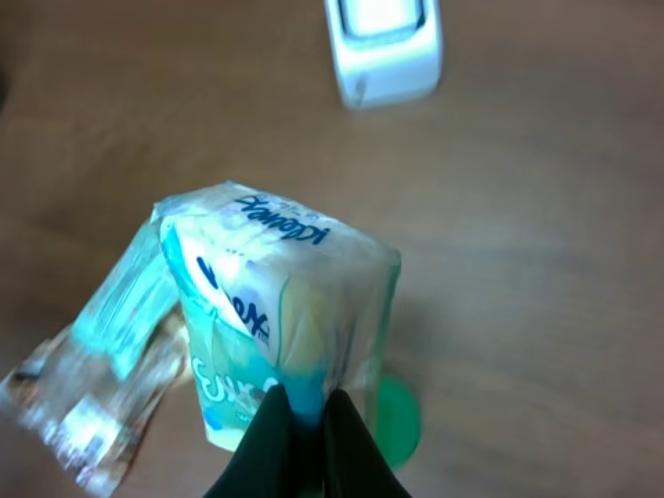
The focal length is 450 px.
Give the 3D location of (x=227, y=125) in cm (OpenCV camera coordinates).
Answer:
(-10.8, -12.8, 46.0)

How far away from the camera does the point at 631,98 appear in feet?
1.305

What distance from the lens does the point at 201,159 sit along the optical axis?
1.504 ft

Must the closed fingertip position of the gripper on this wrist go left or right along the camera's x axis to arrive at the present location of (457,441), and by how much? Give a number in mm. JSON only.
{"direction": "right", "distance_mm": 106}

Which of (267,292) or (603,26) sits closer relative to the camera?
(267,292)

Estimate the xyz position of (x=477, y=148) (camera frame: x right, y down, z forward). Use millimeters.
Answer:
(134, -92, 413)

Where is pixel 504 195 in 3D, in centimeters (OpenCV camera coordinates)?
(15.3, -4.8, 40.2)

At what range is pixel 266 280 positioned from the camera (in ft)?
0.295

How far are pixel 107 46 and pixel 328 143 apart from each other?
0.959ft

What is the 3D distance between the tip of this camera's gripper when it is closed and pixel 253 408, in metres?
0.026

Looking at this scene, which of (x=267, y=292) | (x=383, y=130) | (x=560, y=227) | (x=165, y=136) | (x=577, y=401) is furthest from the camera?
(x=165, y=136)

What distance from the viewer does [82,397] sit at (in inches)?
15.71

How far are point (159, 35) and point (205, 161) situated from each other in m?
0.166

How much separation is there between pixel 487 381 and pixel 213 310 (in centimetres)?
32.7

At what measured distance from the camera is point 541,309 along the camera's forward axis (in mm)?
381

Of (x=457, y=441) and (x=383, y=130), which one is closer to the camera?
(x=457, y=441)

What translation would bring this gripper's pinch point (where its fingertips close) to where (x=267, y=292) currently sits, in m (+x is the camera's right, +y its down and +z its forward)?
(-0.010, -0.026, -0.006)

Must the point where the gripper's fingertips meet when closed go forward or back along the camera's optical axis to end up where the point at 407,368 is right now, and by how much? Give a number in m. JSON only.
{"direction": "forward", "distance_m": 0.296}

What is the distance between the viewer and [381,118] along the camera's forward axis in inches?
17.07

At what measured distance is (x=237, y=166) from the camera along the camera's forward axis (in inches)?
17.72

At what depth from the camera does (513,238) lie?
1.295 feet

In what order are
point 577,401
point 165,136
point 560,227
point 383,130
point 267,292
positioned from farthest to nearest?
point 165,136
point 383,130
point 560,227
point 577,401
point 267,292

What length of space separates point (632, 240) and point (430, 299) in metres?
0.174

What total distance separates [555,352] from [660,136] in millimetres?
208

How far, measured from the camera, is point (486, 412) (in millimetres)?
375

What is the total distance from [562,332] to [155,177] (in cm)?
41.2

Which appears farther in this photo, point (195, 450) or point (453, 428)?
point (195, 450)
